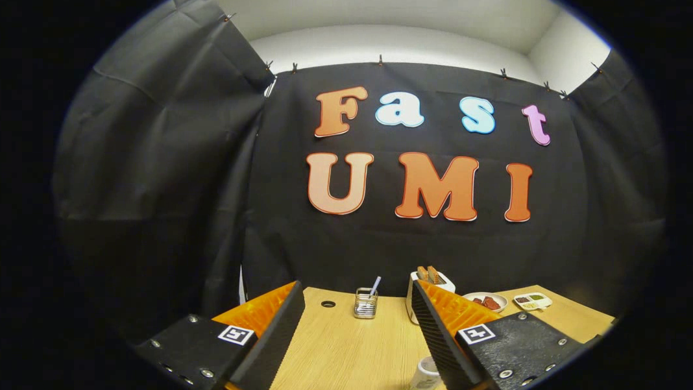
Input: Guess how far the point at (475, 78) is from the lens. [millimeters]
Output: About 878 mm.
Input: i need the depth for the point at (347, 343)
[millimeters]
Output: I'd estimate 413 mm.
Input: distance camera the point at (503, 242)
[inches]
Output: Approximately 28.7 in.
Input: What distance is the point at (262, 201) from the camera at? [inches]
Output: Maybe 37.3 in.
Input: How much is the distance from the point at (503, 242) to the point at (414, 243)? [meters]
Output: About 0.426 m, straight-line.
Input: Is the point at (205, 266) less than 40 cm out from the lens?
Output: No
